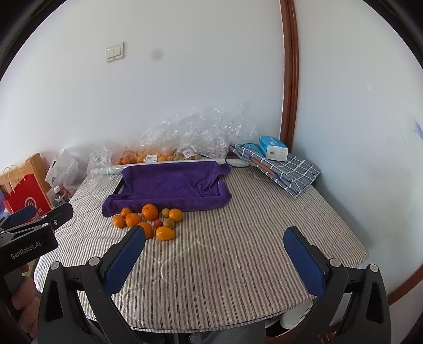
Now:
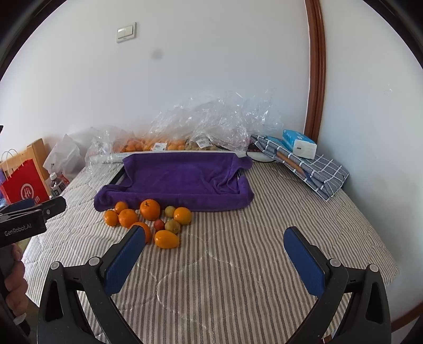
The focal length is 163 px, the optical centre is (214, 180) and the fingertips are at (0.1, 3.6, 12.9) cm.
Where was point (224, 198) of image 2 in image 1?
[207, 200]
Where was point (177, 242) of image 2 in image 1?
[173, 235]
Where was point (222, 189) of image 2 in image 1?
[205, 192]
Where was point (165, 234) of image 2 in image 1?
[164, 229]
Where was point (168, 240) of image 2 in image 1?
[166, 233]
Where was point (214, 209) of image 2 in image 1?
[199, 209]
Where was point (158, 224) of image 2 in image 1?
[157, 223]
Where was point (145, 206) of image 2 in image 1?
[146, 209]
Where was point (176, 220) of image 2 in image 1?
[171, 219]
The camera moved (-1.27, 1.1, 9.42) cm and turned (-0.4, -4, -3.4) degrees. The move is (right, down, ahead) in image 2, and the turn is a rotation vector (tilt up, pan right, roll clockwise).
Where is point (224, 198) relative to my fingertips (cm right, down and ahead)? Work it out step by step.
Match in image 1: (207, 200)
Lens distortion: small
Without the rotation = (207, 200) rotated by (0.4, 4, 3.4) degrees = (217, 199)
Parallax in x = 217 − 224 = -7 px, too small to triangulate
Depth by eye ≈ 32.1 cm
Right of the camera ≈ 2.0 cm
Down from the camera ≈ 3.7 cm
Offset = (right, down, depth) − fingertips = (2.0, 3.7, 32.1) − (0.1, 3.6, 12.9) = (1.9, 0.1, 19.2) cm
Between the fingers? no
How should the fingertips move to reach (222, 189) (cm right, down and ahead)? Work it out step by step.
Match in image 1: (205, 192)
Lens distortion: small
Without the rotation = (205, 192) rotated by (0.4, 4, 3.4) degrees = (216, 191)
Parallax in x = 216 − 222 = -6 px, too small to triangulate
Depth by eye ≈ 38.4 cm
Right of the camera = (x − centre x) × depth ÷ focal length = (222 − 214) × 38.4 ÷ 163 = 1.9 cm
Down from the camera = (y − centre y) × depth ÷ focal length = (189 − 180) × 38.4 ÷ 163 = 2.1 cm
Offset = (right, down, depth) − fingertips = (1.9, 2.1, 38.4) − (0.1, 3.6, 12.9) = (1.8, -1.5, 25.5) cm
Between the fingers? no
